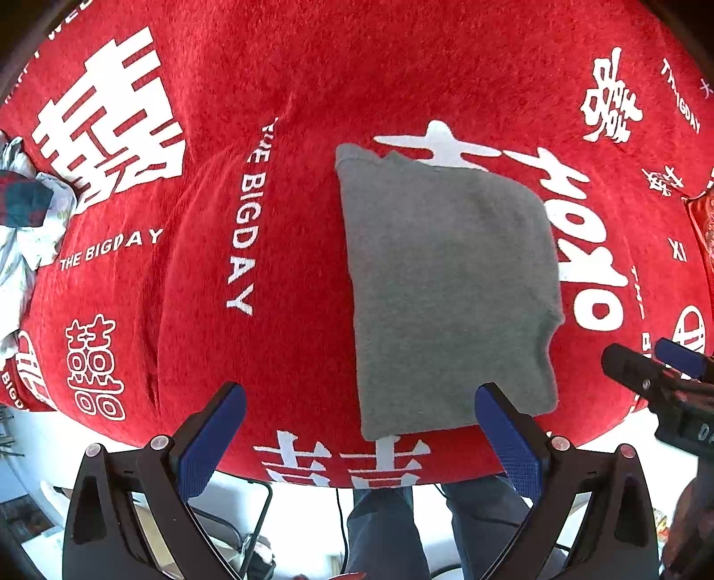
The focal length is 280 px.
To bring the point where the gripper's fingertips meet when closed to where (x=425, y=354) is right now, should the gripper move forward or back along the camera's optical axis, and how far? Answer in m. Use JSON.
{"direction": "forward", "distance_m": 0.090}

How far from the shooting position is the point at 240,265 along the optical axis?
286 millimetres

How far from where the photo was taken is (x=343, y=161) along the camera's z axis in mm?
256

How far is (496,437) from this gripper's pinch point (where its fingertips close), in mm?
70

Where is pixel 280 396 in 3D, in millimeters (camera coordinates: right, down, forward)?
(-79, 94, 264)

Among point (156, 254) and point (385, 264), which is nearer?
point (385, 264)

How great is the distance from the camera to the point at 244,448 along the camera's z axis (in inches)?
10.56

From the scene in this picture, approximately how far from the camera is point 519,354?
22.1cm

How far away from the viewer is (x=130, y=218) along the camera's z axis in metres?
0.318

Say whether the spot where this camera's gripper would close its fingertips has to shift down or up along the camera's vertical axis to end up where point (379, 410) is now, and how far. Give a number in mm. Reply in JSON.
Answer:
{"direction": "down", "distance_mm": 56}

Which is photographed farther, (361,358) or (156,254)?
(156,254)

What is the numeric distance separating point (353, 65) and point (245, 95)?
0.472 ft

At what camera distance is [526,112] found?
0.907 ft

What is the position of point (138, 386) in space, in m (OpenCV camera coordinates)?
(-0.299, 0.113, 0.278)

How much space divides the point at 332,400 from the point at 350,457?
0.070 metres

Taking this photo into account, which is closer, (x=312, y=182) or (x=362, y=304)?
(x=362, y=304)

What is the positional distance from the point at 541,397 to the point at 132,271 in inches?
20.88

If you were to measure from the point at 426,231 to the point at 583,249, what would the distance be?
9.85 inches

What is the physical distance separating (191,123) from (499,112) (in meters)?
0.444

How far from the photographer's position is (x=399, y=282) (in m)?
0.225

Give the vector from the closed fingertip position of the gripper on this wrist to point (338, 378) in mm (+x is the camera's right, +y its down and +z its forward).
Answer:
(-19, 38, 131)

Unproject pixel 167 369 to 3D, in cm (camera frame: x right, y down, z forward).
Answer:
(-23.8, 8.2, 28.1)

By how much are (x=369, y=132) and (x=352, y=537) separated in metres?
0.588

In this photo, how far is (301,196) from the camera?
0.300 m

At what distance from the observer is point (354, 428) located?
258mm
